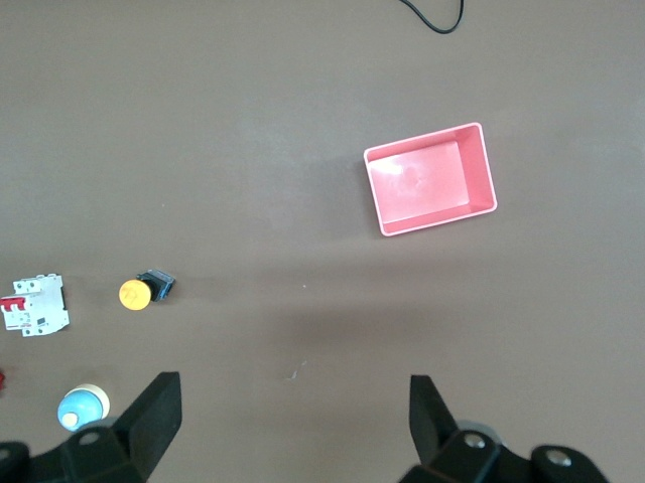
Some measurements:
The point at (459, 443) appears at a camera distance of 10.5 centimeters.
The camera depth at the point at (527, 118) is 52.5 centimeters.
From the point at (537, 433) to the point at (527, 118) it is 45.5 centimeters.
Straight-line distance, the point at (610, 225) to the point at (170, 268): 62.0 centimeters.
Looking through the camera, the point at (170, 268) is about 55.6 centimeters away.
The z-distance from the camera to the point at (323, 229) is 54.6 centimeters.
The camera sees the point at (397, 355) at a depth of 56.3 centimeters.
